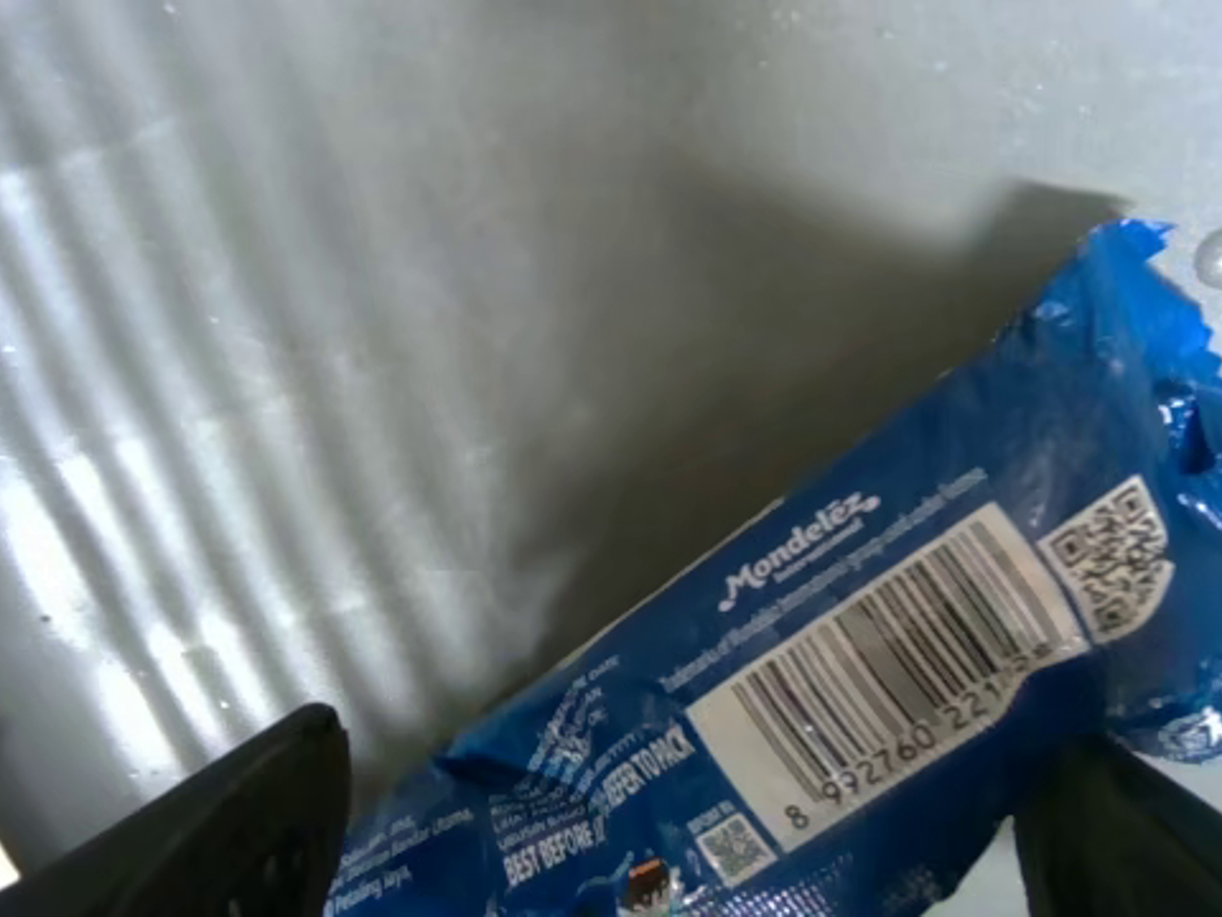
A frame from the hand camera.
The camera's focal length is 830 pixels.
Prompt: length the black barcode at (892, 678) please
(in cm) Round it. Answer in a sentence.
Response: I'd guess 4 centimetres.

Prompt: What's the minimum gripper opening that fits around the black barcode at (892, 678) (cm)? Round it. Tell me briefly.
Response: The black barcode at (892, 678): about 2 centimetres.

Prompt: Compute the norm of the vector from the black barcode at (892, 678) to the blue packet at (1057, 571). (in cm) Round it. Tell me briefly.
Response: Estimated: 2 centimetres.

Prompt: Depth of the black barcode at (892, 678) from the viewer (cm)? Round it. Answer in a sentence.
Response: It's roughly 8 centimetres from the lens.

